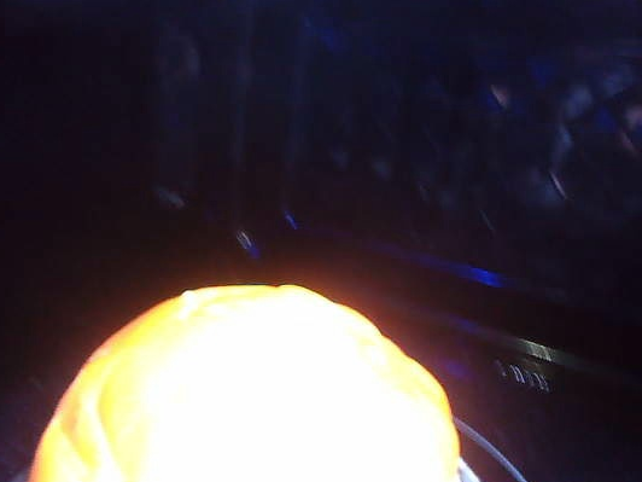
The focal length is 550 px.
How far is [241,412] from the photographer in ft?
0.25

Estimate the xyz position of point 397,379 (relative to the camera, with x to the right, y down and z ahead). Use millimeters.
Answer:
(12, 23, 90)

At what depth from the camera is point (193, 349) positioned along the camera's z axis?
0.267 feet

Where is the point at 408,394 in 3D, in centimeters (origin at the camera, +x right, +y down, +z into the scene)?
(1.4, 2.5, 8.9)

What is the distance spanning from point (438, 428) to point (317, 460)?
0.078 feet

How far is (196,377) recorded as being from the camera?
7.8cm

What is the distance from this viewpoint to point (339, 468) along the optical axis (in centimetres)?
7.5

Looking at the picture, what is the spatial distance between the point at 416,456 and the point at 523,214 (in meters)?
0.23

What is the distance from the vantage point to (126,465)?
7.2cm

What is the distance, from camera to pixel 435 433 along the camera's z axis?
8.7 cm

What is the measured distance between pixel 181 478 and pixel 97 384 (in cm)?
2.2

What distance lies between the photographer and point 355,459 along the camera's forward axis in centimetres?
7.6

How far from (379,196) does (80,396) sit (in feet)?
0.82

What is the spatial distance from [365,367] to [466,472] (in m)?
0.03

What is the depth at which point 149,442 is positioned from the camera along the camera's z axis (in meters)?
0.07

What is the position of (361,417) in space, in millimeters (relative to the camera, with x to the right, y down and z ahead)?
(6, 26, 80)

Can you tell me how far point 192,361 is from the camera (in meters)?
0.08
